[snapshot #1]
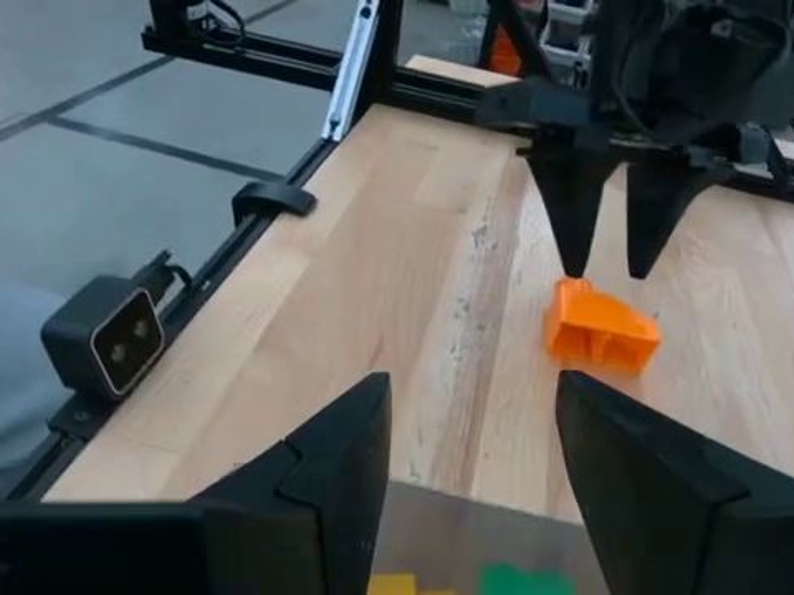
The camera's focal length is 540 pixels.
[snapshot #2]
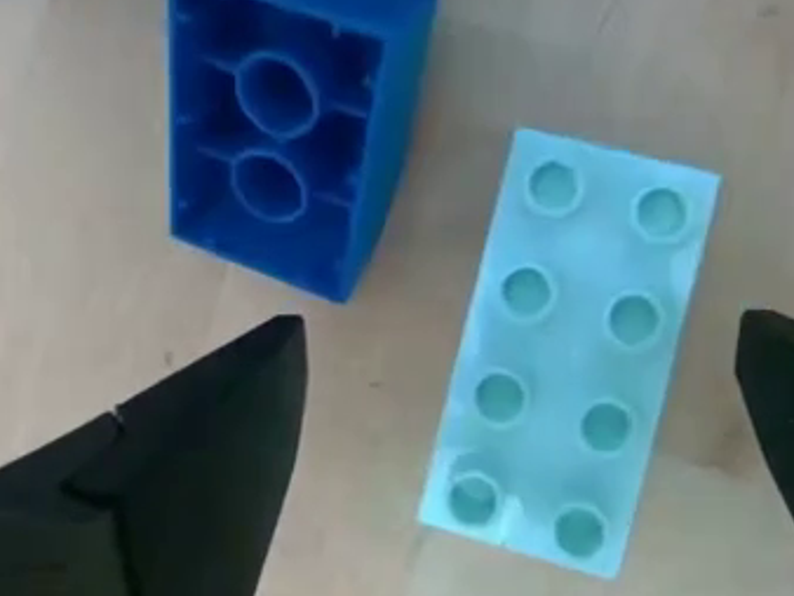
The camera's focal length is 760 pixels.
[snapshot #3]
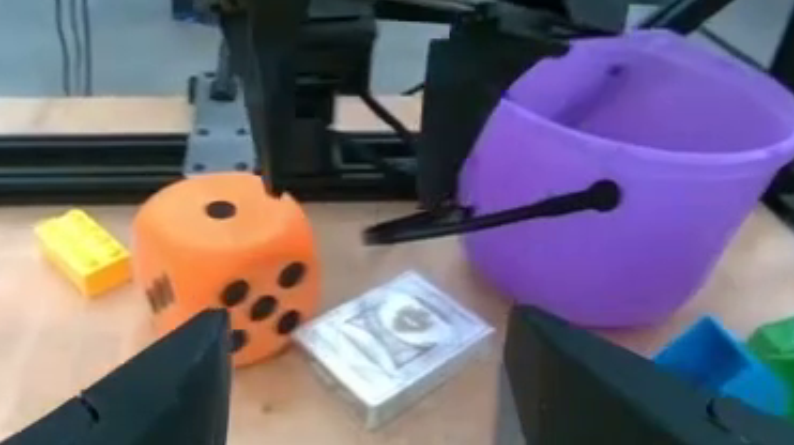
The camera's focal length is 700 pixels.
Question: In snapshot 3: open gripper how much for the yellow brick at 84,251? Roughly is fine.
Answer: Approximately 4 cm

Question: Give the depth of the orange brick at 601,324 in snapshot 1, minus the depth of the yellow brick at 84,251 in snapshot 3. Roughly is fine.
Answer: -10 cm

